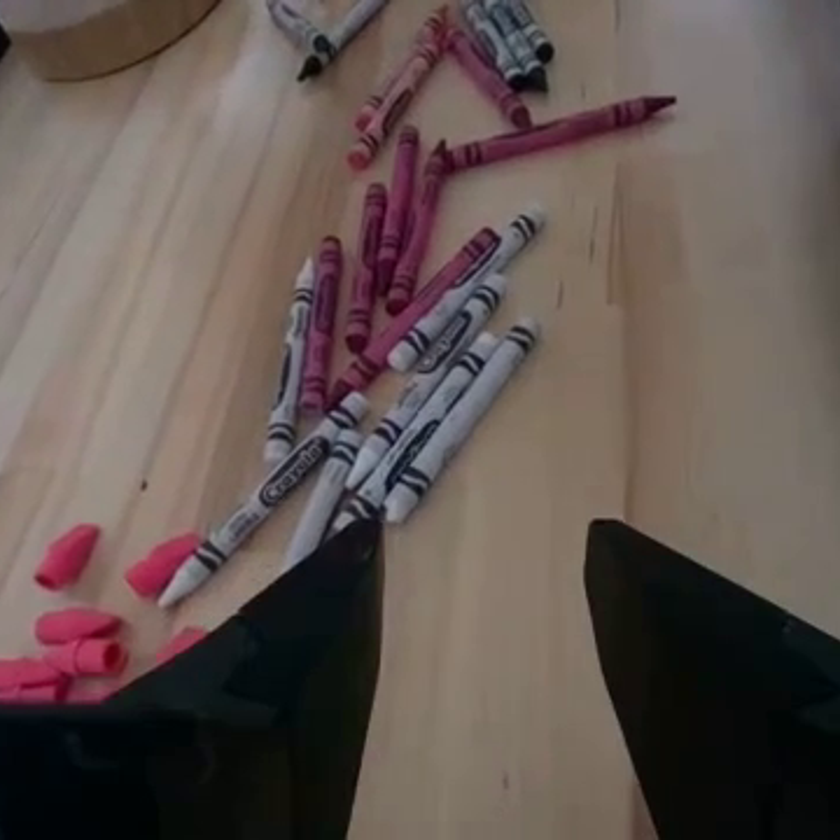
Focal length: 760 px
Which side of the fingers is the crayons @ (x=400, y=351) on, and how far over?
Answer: left: 0.7 inches
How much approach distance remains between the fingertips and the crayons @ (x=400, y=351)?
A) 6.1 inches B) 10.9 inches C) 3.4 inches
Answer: A
